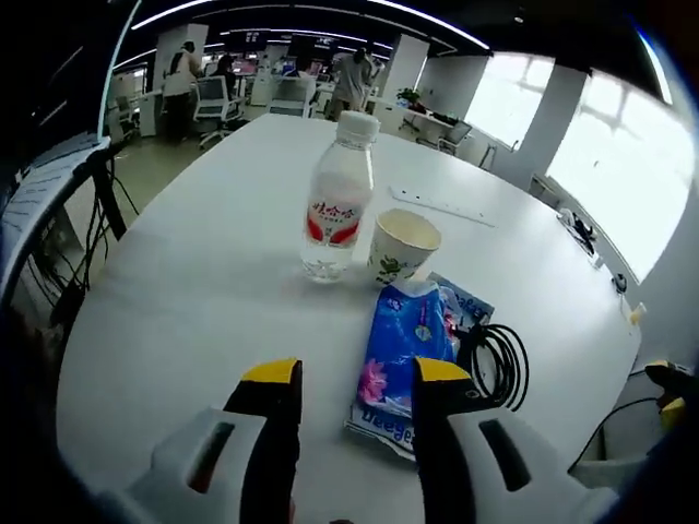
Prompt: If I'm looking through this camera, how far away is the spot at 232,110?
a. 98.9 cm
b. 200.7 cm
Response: b.

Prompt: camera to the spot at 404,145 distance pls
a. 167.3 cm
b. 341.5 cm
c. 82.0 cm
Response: c.

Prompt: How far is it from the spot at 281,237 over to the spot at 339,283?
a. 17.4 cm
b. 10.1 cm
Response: b.

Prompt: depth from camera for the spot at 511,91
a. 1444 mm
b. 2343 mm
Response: b.

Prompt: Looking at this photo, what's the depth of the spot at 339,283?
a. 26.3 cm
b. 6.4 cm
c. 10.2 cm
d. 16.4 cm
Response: a.

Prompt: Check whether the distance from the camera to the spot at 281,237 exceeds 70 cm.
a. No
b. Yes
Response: a.

